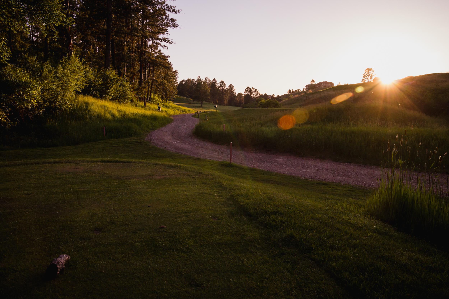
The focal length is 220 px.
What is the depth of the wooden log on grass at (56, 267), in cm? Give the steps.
Edges: (66, 254), (47, 278)
Actual size ≈ 35.3 cm
Size in pixels = sqrt((66 - 47)^2 + (278 - 254)^2) = 31 px
Depth = focal length * actual size / size in pixels = 220 * 35.3 / 31 = 250.5 cm
